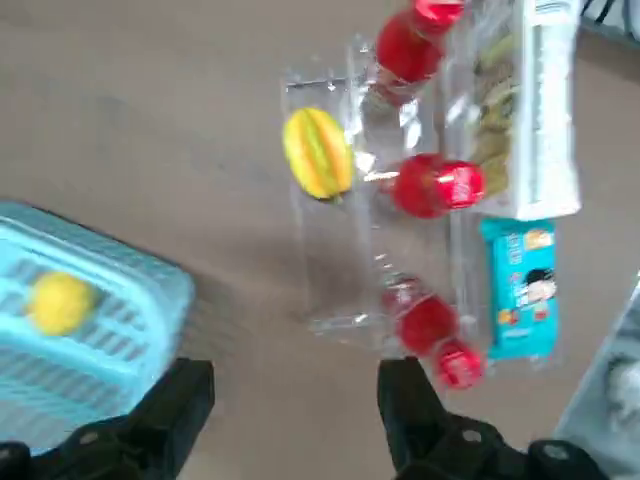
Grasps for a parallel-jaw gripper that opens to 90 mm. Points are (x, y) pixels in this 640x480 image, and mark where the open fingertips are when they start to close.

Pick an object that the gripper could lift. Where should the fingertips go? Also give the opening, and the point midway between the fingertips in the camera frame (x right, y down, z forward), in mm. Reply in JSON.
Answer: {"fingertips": [[282, 166], [357, 140]], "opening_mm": 90, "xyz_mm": [-4, -103, 438]}

